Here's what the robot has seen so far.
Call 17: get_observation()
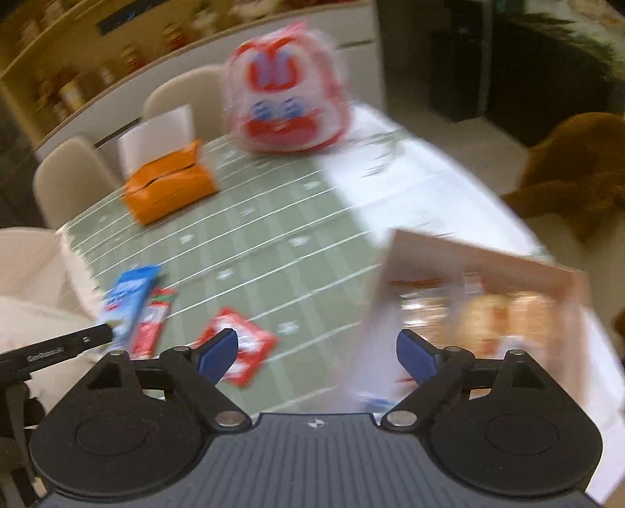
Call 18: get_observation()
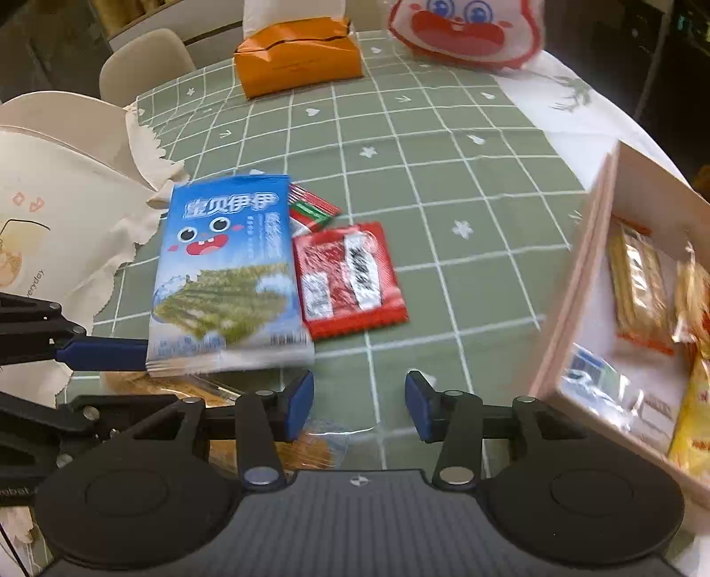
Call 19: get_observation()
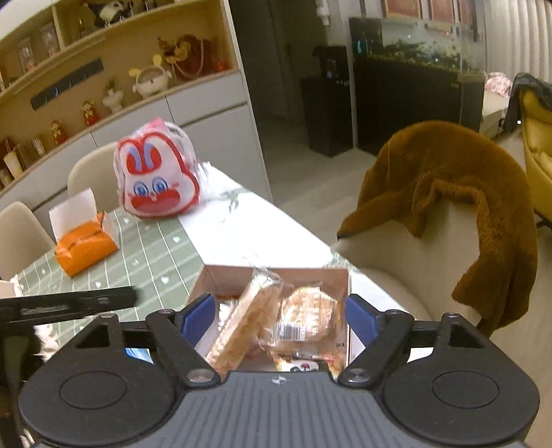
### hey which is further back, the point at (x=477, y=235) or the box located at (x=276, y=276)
The point at (x=477, y=235)

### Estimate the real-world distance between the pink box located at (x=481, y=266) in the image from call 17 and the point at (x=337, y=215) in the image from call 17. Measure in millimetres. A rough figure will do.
~185 mm

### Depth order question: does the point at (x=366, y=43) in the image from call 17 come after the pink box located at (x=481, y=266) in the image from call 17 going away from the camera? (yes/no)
Yes

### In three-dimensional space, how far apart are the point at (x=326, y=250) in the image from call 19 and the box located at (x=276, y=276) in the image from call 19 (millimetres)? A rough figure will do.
~128 mm

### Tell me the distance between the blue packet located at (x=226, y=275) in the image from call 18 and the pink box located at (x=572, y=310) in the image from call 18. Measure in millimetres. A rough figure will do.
~172 mm

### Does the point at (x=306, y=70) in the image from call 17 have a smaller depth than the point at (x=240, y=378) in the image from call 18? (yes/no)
No

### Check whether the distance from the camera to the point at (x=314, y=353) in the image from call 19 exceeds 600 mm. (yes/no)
No

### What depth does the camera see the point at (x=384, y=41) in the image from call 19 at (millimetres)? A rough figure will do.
~1586 mm

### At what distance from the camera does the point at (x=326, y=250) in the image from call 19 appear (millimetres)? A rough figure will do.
~408 mm

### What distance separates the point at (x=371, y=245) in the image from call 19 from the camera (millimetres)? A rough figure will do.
~708 mm

